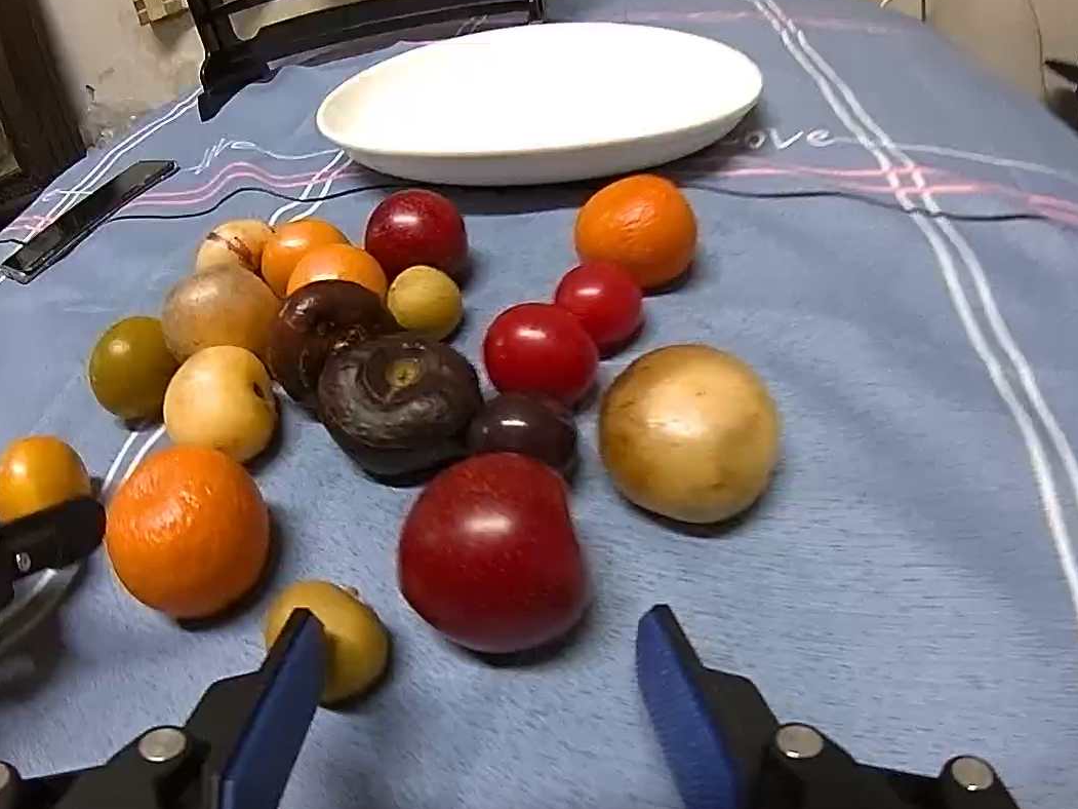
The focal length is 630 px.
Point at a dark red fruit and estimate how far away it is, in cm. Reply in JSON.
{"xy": [493, 551], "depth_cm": 11.7}
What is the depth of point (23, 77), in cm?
103.6
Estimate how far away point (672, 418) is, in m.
0.138
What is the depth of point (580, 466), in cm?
16.9
